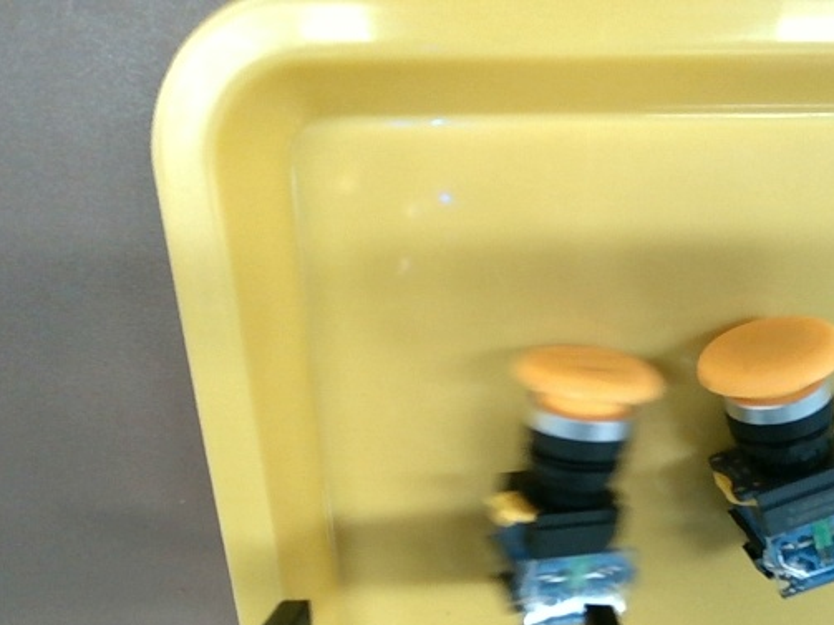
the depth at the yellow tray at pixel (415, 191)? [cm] 18 centimetres
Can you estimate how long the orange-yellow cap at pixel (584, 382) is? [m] 0.04 metres
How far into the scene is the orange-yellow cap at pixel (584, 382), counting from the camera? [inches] 7 inches
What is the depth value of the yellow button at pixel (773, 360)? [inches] 7 inches
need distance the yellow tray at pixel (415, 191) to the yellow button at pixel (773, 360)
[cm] 11 centimetres
